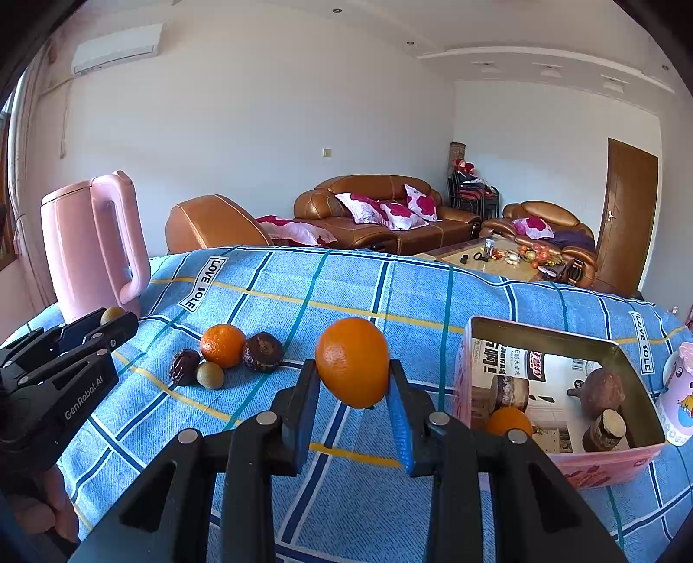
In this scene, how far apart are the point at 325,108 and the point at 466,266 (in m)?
2.16

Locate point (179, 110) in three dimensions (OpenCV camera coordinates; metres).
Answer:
(-1.370, -1.510, 1.405)

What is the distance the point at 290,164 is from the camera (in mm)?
2287

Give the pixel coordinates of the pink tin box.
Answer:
[607,465]

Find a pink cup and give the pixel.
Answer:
[678,398]

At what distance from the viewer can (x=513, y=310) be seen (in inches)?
10.25

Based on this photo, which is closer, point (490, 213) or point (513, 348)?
point (513, 348)

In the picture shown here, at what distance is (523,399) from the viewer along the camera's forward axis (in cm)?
16.1

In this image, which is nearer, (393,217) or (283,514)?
(283,514)

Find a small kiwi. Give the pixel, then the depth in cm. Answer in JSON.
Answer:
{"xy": [210, 374], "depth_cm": 20.5}

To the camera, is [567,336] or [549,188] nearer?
[567,336]

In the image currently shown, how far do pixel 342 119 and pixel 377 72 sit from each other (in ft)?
3.07

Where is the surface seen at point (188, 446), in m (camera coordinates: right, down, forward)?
(-0.047, 0.044, 0.059)

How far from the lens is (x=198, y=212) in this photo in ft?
3.32

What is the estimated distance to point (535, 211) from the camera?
2821 mm

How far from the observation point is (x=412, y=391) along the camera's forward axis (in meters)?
0.09

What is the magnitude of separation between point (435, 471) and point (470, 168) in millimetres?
4312

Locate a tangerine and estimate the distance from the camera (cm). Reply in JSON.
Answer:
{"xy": [221, 346], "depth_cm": 22.3}

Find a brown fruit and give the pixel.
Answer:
[597, 392]

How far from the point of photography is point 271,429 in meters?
0.07

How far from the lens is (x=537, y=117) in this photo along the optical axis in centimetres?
251.7

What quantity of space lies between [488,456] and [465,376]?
0.391 ft
